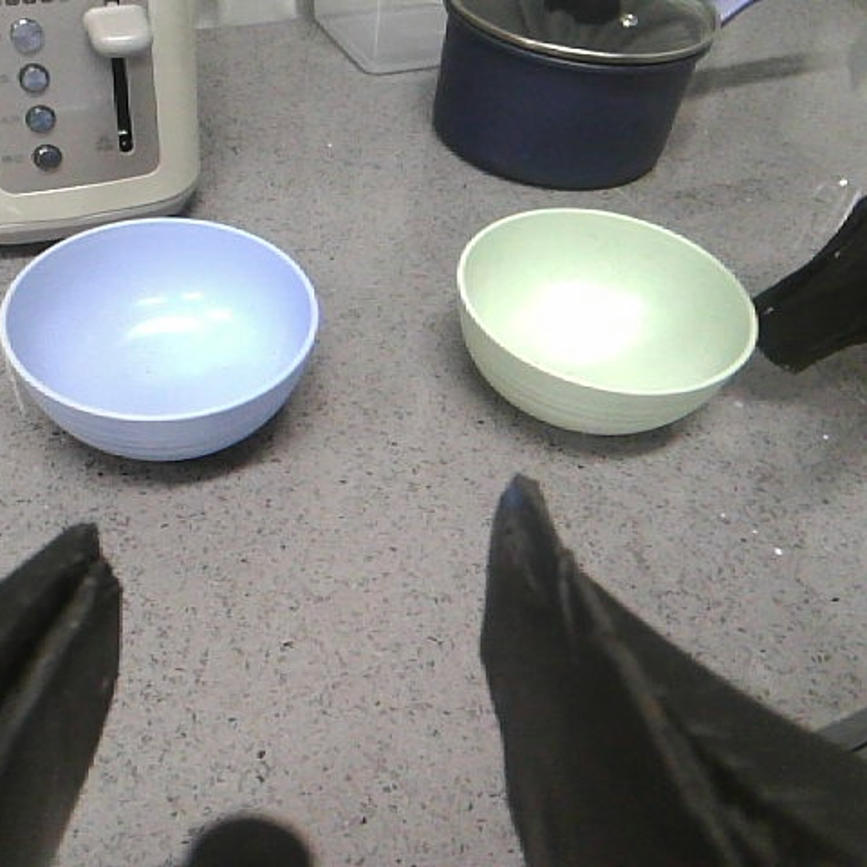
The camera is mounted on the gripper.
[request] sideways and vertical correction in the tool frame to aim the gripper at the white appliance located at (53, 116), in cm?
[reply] 12.4 centimetres to the left; 4.7 centimetres up
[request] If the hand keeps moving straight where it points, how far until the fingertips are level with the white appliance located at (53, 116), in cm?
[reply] 35.7 centimetres
